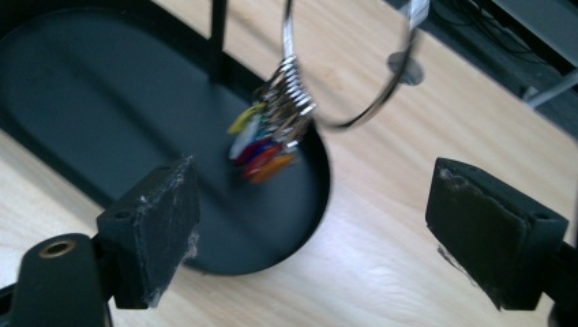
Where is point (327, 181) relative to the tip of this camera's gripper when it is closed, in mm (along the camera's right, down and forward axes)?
(25, 10, 145)

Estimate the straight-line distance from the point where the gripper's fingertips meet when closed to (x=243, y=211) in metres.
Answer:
0.140

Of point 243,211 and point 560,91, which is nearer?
point 243,211

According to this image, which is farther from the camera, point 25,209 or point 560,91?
point 560,91

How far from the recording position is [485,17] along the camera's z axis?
146.6 cm

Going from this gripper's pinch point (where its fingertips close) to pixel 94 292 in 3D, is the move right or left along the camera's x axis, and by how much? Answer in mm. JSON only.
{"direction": "left", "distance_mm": 42}

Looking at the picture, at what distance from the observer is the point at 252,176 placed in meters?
0.230

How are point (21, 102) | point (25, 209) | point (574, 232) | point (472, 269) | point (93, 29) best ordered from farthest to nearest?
point (574, 232), point (93, 29), point (21, 102), point (25, 209), point (472, 269)

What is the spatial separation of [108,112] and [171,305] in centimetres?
16.1

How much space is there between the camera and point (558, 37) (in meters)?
1.167

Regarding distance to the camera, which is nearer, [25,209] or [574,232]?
[25,209]

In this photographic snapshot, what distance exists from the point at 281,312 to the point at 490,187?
0.187 m

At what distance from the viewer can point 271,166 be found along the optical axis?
22.1cm

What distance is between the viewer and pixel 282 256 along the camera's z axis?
23.3cm

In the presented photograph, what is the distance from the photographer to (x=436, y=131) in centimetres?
33.2

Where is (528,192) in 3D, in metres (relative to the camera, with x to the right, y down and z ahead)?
(0.271, 0.034, 0.333)

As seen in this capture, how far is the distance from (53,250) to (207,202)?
0.575ft

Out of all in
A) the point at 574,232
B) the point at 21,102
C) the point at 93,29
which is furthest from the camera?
the point at 574,232

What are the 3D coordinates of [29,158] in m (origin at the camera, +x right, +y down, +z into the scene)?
(-0.190, -0.003, 0.215)

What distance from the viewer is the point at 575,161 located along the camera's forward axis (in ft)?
1.238

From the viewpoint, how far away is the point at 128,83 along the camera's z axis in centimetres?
25.7

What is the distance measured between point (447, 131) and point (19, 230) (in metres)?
0.397

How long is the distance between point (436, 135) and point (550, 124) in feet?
0.637

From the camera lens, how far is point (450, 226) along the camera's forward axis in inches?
3.32

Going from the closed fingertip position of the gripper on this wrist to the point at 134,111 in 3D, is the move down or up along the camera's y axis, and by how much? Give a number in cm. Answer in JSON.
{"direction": "up", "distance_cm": 5.1}

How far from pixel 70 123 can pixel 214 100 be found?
0.115 meters

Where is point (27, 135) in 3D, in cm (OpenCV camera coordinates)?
(-19.5, -2.1, 22.0)
